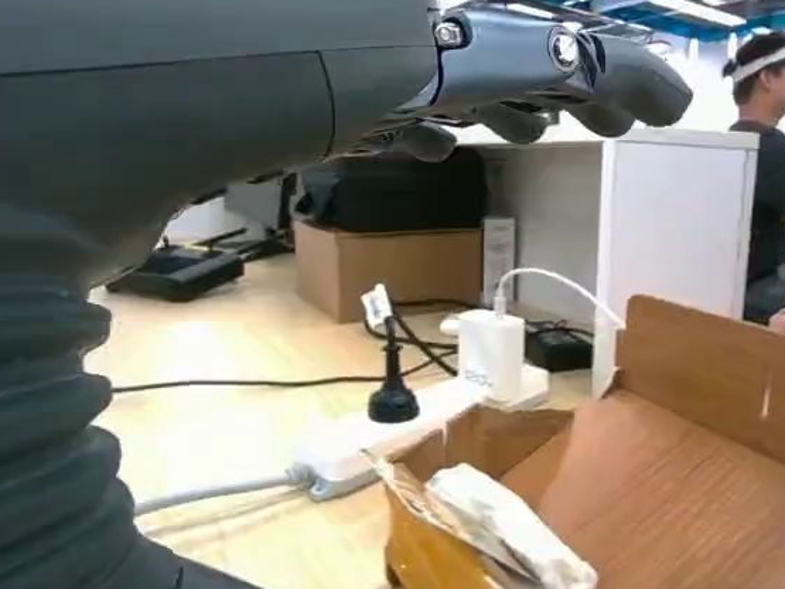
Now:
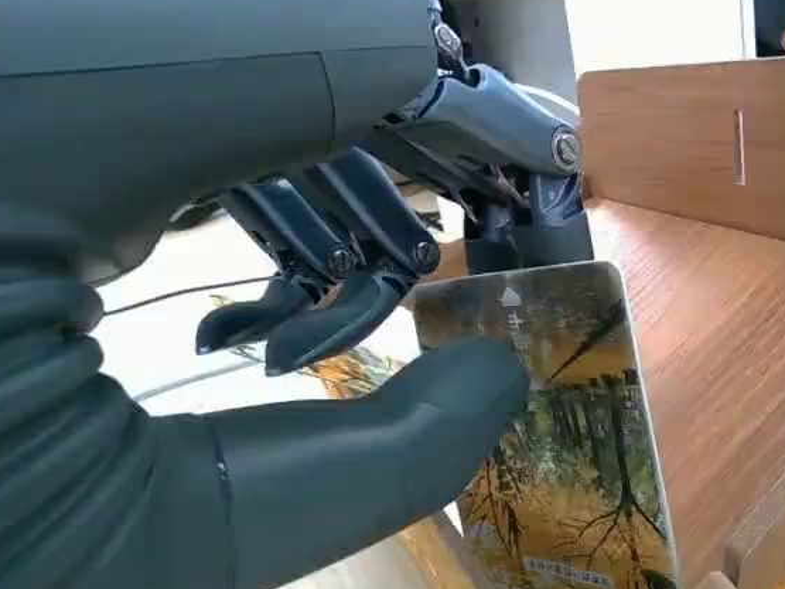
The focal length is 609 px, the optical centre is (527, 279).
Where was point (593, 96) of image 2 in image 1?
[638, 314]
